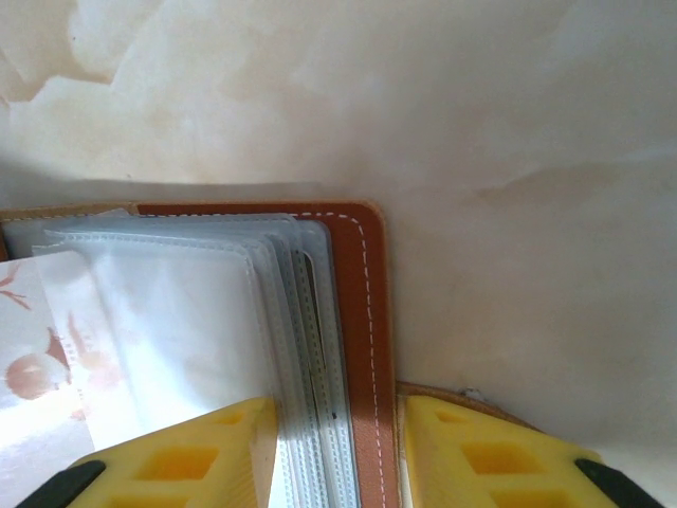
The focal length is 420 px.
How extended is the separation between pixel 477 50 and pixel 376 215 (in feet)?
0.102

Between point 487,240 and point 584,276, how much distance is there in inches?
0.68

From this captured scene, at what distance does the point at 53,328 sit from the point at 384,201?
8.3cm

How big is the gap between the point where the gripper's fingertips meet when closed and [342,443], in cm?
0.6

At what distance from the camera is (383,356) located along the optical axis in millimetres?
85

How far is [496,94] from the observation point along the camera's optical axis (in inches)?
2.57

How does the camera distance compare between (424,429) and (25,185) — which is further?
(25,185)

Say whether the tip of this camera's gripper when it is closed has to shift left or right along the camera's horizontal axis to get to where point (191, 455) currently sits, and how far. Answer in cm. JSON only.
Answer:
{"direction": "left", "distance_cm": 2.6}

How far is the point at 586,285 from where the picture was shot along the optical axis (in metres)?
0.071

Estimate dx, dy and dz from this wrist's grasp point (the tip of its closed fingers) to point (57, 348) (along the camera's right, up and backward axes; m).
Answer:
(-0.068, 0.014, -0.006)

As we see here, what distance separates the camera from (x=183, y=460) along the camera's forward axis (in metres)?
0.070

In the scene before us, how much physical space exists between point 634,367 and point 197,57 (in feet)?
0.326

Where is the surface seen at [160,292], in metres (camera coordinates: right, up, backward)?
(-0.037, -0.007, -0.086)

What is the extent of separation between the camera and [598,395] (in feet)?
0.254

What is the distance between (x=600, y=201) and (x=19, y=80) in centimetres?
12.6

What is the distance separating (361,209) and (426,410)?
41mm

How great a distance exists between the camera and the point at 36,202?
0.111m

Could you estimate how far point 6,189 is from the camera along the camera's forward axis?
113 millimetres

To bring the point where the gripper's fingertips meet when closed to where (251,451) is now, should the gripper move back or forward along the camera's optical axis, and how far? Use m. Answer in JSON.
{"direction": "back", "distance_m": 0.023}

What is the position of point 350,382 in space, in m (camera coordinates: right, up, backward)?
(0.003, -0.026, -0.088)

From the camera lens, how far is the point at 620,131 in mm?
61

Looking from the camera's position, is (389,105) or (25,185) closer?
(389,105)

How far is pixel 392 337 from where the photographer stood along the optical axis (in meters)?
0.086

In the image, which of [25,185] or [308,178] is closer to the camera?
[308,178]

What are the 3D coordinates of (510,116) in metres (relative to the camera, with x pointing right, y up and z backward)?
(0.027, 0.022, -0.066)
